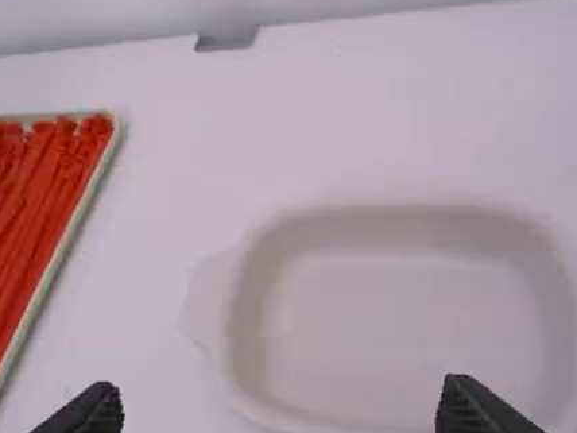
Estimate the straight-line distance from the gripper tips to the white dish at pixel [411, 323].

Something like 23.7 cm.

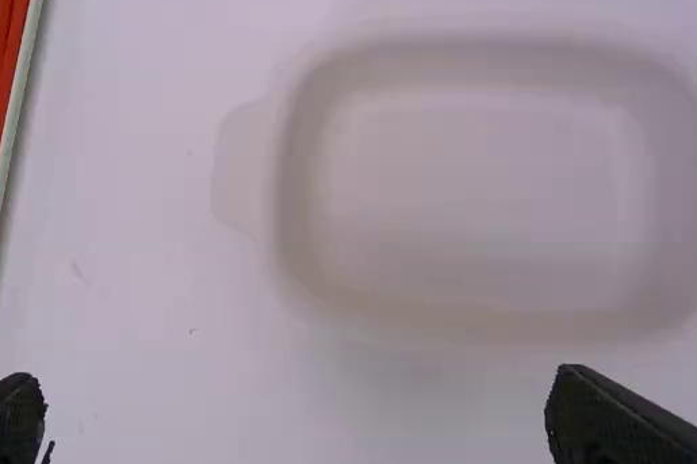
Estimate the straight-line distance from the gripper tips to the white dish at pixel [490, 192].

Something like 19.7 cm.

